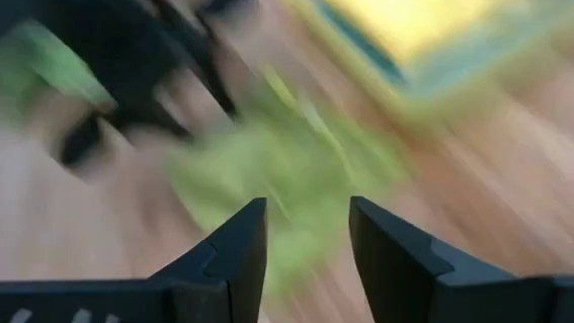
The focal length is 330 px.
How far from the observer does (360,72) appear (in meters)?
0.273

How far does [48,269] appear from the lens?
0.974 ft

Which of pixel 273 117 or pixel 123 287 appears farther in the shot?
pixel 273 117

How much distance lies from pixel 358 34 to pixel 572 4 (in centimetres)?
14.4

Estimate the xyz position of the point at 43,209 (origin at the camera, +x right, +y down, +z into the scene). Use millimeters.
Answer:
(-256, 50, 336)

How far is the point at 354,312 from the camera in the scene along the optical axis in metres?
0.201

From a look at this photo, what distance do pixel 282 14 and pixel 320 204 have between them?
0.214 m

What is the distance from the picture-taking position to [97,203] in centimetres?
31.3

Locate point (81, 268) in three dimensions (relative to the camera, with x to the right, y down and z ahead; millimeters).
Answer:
(-182, 95, 285)

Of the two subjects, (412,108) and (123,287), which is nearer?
(123,287)

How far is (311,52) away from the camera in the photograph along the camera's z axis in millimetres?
306

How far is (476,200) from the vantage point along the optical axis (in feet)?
0.673

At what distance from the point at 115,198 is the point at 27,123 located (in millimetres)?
230

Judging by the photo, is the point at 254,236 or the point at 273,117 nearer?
the point at 254,236

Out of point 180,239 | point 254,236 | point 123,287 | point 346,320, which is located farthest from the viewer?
point 180,239

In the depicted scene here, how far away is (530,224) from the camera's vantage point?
0.625 ft

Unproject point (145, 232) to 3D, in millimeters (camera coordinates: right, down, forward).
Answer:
(-122, 61, 279)

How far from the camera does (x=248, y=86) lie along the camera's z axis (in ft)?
1.028

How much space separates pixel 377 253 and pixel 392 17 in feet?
0.720

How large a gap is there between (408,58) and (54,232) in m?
0.358

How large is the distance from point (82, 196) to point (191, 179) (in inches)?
5.11

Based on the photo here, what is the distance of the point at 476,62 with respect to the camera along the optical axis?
0.236m

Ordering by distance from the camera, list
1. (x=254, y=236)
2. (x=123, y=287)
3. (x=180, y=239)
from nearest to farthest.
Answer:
1. (x=123, y=287)
2. (x=254, y=236)
3. (x=180, y=239)
